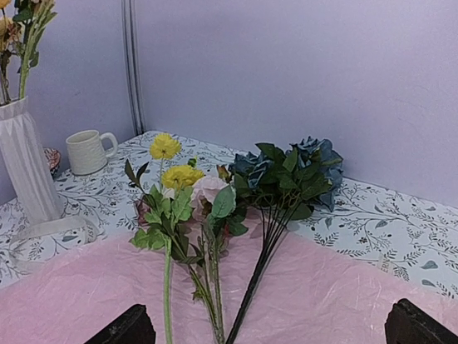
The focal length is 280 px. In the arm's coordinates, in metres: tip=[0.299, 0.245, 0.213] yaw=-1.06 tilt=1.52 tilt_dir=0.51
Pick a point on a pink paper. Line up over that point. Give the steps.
Pink paper: pixel (319, 311)
Spot straight below the gripper: below the picture
Offset right in the picture ≈ 0.062 m
Offset up in the picture ≈ 0.136 m
Picture right, in the arm's axes = (cos(yaw), sin(yaw)) = (cos(-1.06), sin(-1.06)) = (0.489, -0.872)
Picture up, in the arm's axes = (-sin(yaw), cos(yaw)) = (0.872, 0.489)
Move = offset right × picture right + offset up × picture up = 0.062 × (0.489, -0.872) + 0.136 × (0.872, 0.489) = (0.149, 0.012) m
New position = tip + move = (0.299, 0.245) + (0.149, 0.012) = (0.448, 0.257) m
Length of the move = √(0.149² + 0.012²) = 0.149 m
Lined up before moving (within 0.02 m)? 0.149 ≥ 0.02, so no
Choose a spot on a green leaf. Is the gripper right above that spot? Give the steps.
Green leaf: pixel (224, 206)
Spot straight below the gripper: below the picture
Offset right in the picture ≈ -0.063 m
Offset up in the picture ≈ 0.289 m
Picture right, in the arm's axes = (cos(yaw), sin(yaw)) = (cos(-1.06), sin(-1.06)) = (0.489, -0.872)
Picture up, in the arm's axes = (-sin(yaw), cos(yaw)) = (0.872, 0.489)
Move = offset right × picture right + offset up × picture up = -0.063 × (0.489, -0.872) + 0.289 × (0.872, 0.489) = (0.221, 0.196) m
New position = tip + move = (0.299, 0.245) + (0.221, 0.196) = (0.520, 0.441) m
Length of the move = √(0.221² + 0.196²) = 0.295 m
Lined up (within 0.02 m)? 0.295 ≥ 0.02, so no
